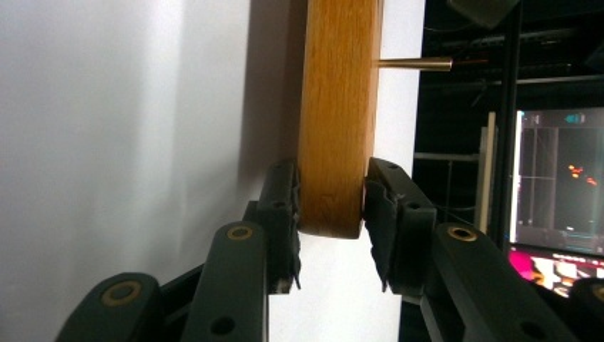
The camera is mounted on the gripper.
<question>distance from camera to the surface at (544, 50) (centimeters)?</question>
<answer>Looks like 154.2 centimeters.</answer>
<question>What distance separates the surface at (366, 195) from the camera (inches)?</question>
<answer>Roughly 4.1 inches.</answer>
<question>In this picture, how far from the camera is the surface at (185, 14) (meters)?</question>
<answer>0.095 meters or so.</answer>
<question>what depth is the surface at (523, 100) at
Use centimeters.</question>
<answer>Around 155.6 centimeters.</answer>
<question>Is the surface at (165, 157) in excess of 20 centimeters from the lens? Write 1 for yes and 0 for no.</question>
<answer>0</answer>
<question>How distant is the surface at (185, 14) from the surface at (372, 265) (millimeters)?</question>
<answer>That's roughly 267 millimeters.</answer>
